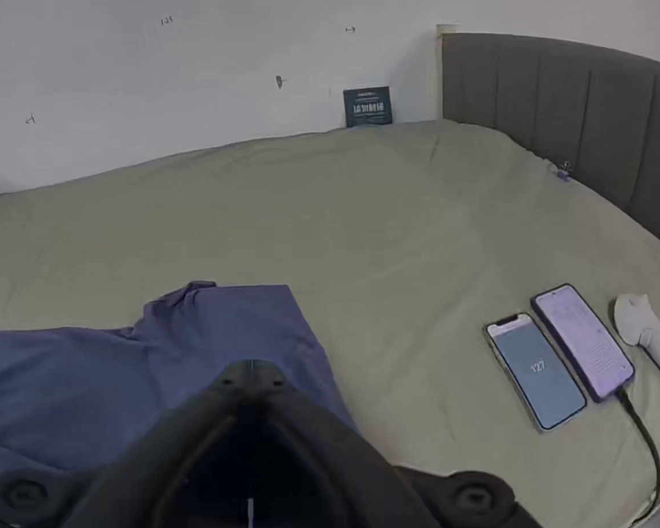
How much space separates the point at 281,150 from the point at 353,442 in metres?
0.89

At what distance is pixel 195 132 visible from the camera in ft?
3.27

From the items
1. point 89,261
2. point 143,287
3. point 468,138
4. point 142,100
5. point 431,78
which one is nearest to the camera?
point 143,287

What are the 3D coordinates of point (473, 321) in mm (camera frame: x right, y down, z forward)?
(173, 70, 371)

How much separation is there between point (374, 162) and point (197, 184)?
0.43 metres

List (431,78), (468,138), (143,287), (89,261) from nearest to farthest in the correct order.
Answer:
(143,287)
(89,261)
(468,138)
(431,78)

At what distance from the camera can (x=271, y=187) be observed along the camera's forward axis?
0.67 m

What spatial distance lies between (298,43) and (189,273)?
2.895 feet

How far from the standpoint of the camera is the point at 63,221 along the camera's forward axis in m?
0.60

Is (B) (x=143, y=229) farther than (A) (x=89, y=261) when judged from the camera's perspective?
Yes

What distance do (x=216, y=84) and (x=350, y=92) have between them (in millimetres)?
473

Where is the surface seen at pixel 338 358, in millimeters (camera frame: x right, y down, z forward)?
(11, 101, 344)

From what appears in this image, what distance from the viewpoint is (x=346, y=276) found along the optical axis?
0.44m

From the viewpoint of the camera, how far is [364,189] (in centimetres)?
63.1

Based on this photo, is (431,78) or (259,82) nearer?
(259,82)

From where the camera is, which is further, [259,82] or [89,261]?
[259,82]

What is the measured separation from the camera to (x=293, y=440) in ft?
0.24

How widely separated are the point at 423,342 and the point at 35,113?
1393 mm

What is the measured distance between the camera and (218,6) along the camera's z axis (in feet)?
2.53

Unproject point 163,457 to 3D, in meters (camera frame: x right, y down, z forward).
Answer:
(-0.033, 0.044, 0.058)

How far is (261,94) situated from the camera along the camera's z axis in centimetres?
98.3

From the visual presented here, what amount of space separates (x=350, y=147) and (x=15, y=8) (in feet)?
4.32

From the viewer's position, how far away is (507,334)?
350 mm
